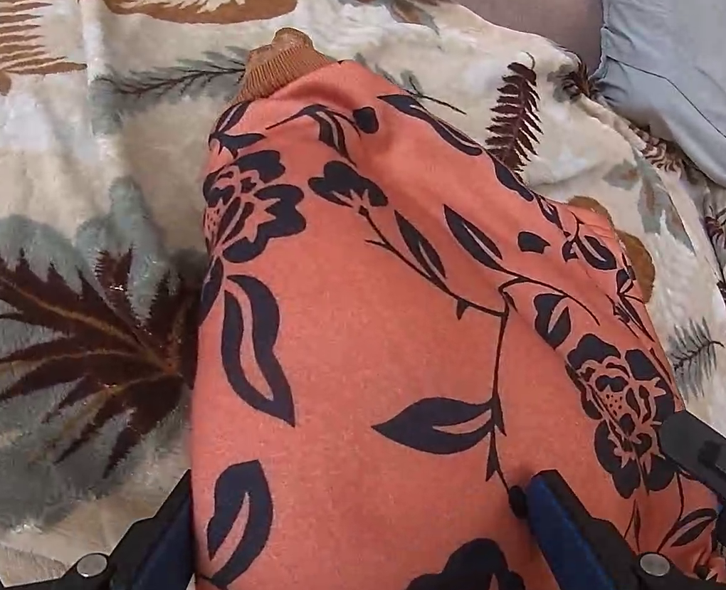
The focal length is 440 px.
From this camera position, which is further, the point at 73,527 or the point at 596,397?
the point at 596,397

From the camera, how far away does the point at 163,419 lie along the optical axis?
0.123 metres

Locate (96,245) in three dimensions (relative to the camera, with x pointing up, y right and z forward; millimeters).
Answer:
(21, -98, 139)

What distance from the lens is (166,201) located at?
0.529ft

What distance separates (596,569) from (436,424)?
49 millimetres

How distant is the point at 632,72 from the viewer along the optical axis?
389 millimetres

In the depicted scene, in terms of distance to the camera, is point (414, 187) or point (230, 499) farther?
point (414, 187)

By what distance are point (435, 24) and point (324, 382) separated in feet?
1.305

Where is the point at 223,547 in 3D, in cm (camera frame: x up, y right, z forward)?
(-5.1, -3.0, 7.6)

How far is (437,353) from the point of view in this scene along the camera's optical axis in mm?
105

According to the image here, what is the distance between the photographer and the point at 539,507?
0.091 m

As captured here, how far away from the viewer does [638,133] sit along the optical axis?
447 mm

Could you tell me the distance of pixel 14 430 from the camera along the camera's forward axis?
97 millimetres

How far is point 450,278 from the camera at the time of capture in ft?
0.410

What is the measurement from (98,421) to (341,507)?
86mm

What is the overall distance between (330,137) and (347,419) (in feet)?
0.335

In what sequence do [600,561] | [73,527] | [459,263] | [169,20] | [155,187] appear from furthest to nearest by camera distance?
[169,20] → [155,187] → [459,263] → [73,527] → [600,561]

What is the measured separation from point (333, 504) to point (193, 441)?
1.47 inches

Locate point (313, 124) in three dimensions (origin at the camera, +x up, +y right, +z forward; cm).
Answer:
(6.2, -1.8, 14.8)

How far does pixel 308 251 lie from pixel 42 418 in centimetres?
9.8

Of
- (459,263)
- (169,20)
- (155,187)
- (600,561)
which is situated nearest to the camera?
(600,561)

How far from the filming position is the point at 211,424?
0.090m
